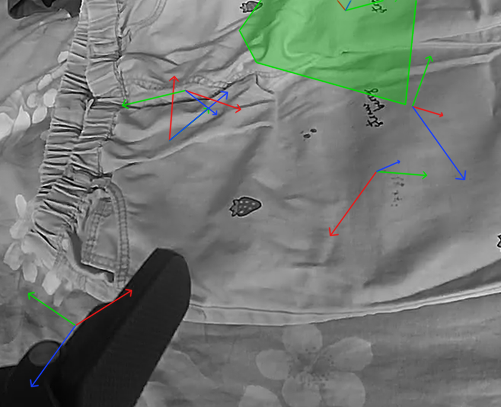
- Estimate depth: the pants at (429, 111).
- Approx. 275 mm
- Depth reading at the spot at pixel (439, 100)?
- Approx. 276 mm
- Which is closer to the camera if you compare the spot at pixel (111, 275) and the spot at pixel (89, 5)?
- The spot at pixel (111, 275)
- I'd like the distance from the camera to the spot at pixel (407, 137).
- Approx. 272 mm
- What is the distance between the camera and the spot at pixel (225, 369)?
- Approx. 253 mm
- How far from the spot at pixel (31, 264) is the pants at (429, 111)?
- Approx. 316 mm
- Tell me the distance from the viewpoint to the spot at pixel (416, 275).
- Approx. 233 mm
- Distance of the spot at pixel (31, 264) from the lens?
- Approx. 341 mm
